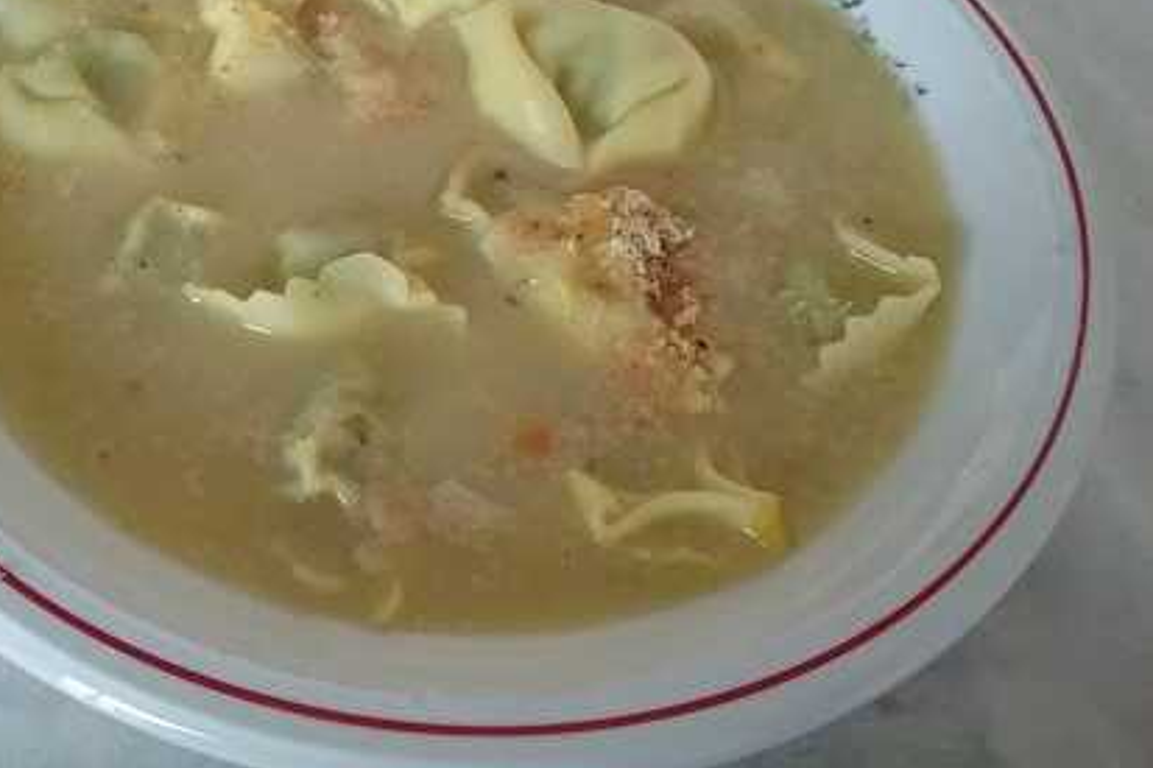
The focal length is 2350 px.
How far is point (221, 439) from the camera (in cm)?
35.1
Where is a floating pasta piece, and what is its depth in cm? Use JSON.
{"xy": [601, 280], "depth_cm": 36.7}
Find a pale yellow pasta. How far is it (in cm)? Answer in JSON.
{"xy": [330, 300], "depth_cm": 36.5}
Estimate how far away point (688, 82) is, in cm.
40.4
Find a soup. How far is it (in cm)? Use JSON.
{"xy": [436, 235], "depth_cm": 38.2}
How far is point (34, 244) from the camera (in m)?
0.374
